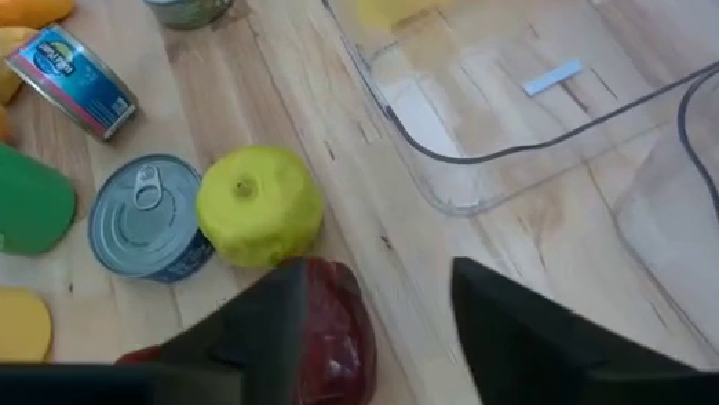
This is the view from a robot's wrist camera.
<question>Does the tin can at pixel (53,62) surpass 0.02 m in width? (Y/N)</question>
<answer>Y</answer>
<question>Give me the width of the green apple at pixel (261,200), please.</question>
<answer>That'd be about 0.072 m.</answer>
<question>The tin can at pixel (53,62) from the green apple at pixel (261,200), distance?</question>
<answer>Somewhere around 0.185 m.</answer>
